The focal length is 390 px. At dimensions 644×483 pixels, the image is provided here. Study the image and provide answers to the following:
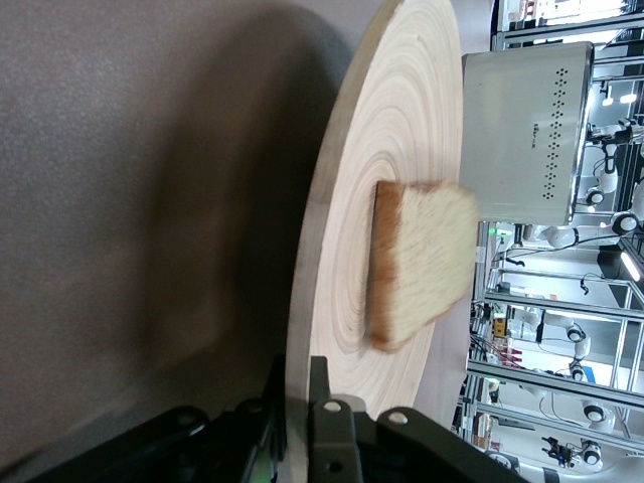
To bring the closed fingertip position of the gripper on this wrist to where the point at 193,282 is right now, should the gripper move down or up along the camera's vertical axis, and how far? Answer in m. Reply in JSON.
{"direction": "up", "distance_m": 0.049}

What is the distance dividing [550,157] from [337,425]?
530 millimetres

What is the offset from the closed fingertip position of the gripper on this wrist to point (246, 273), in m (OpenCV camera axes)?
(-0.024, -0.050, 0.005)

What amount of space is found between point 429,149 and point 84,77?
24.5 centimetres

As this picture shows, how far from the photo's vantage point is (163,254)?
129 mm

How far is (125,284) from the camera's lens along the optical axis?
4.60 inches

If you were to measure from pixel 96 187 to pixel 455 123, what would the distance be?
28.5 cm

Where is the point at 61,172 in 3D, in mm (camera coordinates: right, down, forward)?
(-66, -19, 97)

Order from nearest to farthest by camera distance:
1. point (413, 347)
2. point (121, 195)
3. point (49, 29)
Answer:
point (49, 29) < point (121, 195) < point (413, 347)

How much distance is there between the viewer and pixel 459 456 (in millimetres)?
95

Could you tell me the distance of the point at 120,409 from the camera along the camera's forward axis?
0.12 meters

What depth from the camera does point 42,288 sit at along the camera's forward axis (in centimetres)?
9.6

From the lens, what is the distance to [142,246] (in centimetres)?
12.1

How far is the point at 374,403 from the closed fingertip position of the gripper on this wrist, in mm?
135

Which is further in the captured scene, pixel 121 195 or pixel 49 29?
pixel 121 195

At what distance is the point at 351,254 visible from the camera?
222 millimetres

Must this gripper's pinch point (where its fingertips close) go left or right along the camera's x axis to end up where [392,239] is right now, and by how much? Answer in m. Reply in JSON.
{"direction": "right", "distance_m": 0.051}

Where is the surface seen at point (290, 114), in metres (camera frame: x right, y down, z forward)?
(-0.017, -0.064, 0.190)

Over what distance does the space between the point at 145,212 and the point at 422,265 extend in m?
0.19

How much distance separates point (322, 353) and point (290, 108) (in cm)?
12.2

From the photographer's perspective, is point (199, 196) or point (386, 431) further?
point (199, 196)

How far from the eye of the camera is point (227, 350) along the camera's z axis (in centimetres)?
16.3

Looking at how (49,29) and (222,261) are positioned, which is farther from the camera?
(222,261)

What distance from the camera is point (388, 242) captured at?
23.7 cm

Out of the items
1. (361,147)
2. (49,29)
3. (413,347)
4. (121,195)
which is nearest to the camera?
(49,29)

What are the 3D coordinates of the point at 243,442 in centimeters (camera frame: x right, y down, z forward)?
(-2.0, 4.8, 9.5)
